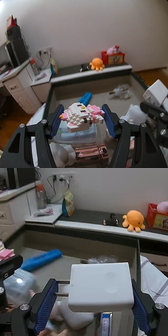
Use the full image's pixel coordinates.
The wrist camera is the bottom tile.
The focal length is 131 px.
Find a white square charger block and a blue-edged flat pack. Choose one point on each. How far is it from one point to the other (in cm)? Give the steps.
White square charger block: pixel (101, 287), depth: about 9.5 cm
Blue-edged flat pack: pixel (104, 334), depth: about 14.1 cm
Difference across the image: about 8.2 cm
Depth difference = 14.1 - 9.5 = 4.6 cm
Distance = sqrt(difference across the image^2 + depth difference^2) = sqrt(8.2^2 + 4.6^2) = 9.4 cm
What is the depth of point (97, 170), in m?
1.030
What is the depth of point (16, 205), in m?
0.913
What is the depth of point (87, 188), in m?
1.153
